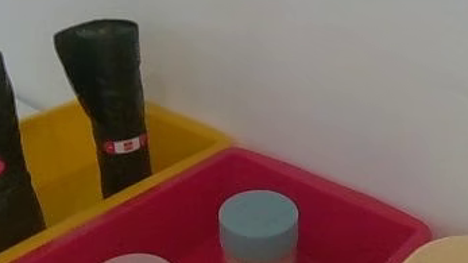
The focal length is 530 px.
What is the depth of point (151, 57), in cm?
47.2
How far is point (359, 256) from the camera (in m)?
0.371
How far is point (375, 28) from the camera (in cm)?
32.4
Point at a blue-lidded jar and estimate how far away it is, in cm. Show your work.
Location: (258, 219)
Endpoints: (225, 258), (296, 258)
Span in pixels = 296 - 225 = 71 px
Real span ≈ 4.3 cm
Distance from the camera = focal length × real span / span in pixels = 530 × 4.3 / 71 = 32.1 cm
